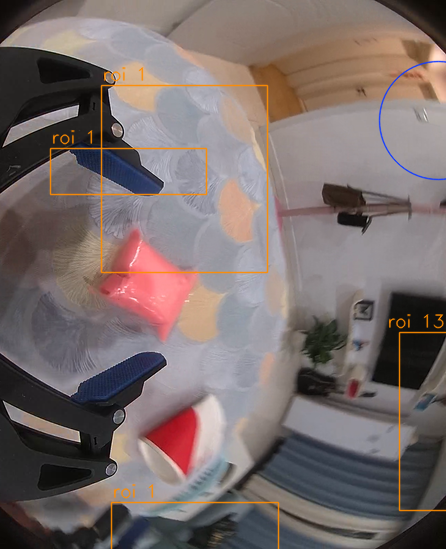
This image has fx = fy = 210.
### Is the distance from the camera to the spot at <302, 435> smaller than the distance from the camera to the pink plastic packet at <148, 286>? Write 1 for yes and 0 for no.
0

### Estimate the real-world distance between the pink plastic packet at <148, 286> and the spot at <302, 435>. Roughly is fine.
3.07 metres

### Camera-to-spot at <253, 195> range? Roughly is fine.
0.20 metres

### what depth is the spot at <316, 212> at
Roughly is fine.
1.22 metres

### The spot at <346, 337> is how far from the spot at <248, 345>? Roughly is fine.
1.94 metres

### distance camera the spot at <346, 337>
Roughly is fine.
1.67 metres

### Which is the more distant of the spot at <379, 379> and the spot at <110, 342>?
the spot at <379, 379>

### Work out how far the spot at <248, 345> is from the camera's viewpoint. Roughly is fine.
0.21 metres

